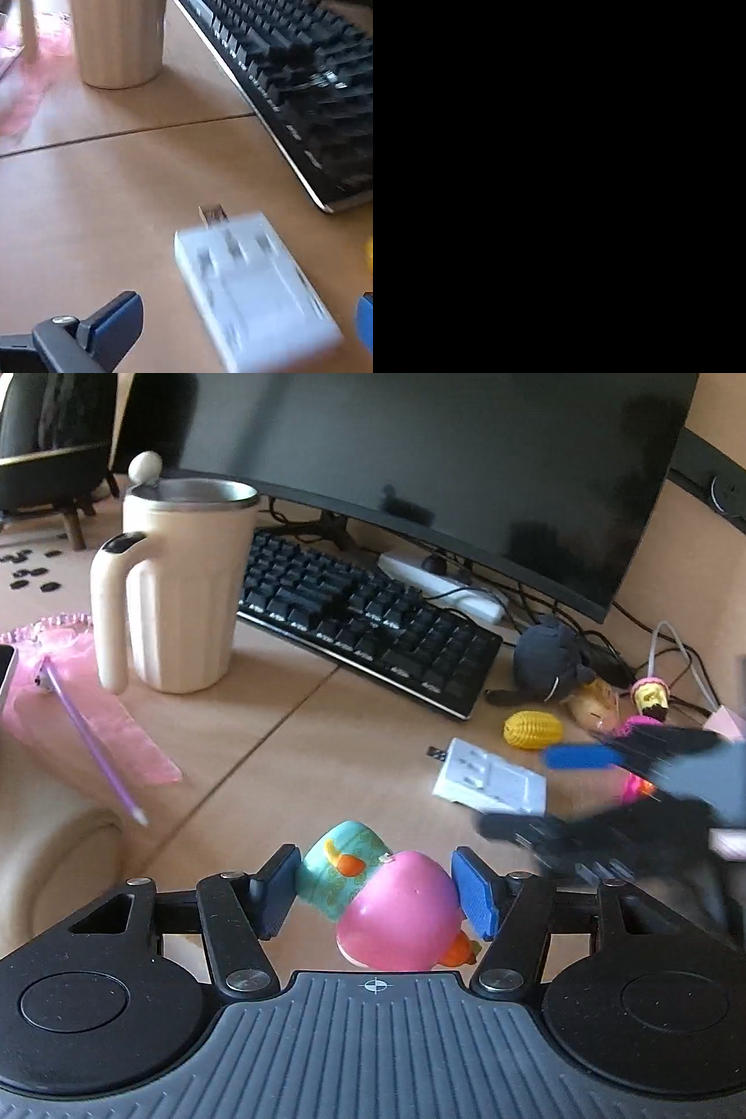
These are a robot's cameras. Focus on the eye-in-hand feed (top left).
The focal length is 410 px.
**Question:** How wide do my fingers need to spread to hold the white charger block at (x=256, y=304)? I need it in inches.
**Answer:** roughly 2.0 in

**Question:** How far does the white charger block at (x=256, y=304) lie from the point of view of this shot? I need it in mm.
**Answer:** Estimated at 175 mm.

